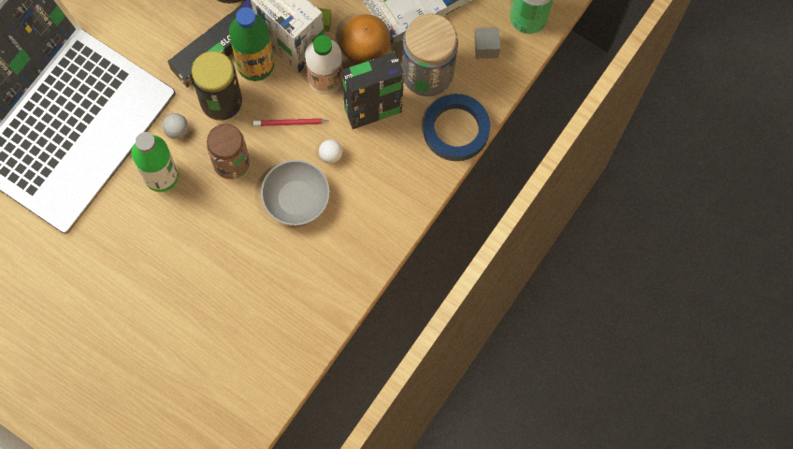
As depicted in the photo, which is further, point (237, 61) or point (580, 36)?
point (580, 36)

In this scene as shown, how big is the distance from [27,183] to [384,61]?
0.628 metres

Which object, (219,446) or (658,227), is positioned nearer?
(219,446)

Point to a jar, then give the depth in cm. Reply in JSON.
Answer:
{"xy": [216, 85], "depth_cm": 218.7}

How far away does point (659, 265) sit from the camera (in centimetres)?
299.8

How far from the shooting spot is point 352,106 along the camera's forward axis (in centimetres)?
221.4

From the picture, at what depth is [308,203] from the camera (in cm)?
227.7

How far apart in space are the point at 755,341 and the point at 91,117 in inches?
59.12

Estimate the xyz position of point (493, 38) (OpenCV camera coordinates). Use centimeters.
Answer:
(16.4, -31.4, 232.8)

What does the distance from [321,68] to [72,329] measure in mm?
582

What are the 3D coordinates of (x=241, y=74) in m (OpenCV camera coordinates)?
(-0.263, -0.255, 2.334)

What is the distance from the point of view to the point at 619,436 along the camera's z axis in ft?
9.489

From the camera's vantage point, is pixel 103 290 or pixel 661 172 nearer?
pixel 103 290

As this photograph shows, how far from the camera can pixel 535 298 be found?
297.2 centimetres

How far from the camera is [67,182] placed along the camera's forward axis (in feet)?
7.453

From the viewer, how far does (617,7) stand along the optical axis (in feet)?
9.600

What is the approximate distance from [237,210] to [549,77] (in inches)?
42.69

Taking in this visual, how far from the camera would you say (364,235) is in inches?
89.29

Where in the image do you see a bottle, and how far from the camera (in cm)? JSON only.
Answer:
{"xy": [324, 65], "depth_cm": 223.1}
